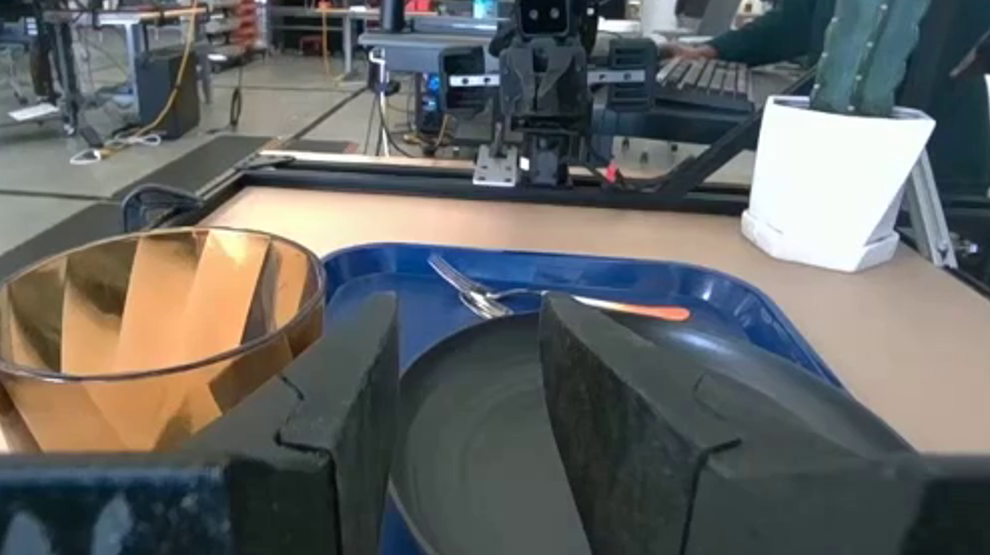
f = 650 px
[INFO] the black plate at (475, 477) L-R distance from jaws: Right: 1.8 cm.
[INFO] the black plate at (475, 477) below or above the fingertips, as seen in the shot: Below.
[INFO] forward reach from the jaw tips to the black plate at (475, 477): 14.2 cm.
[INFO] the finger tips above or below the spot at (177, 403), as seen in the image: Above.
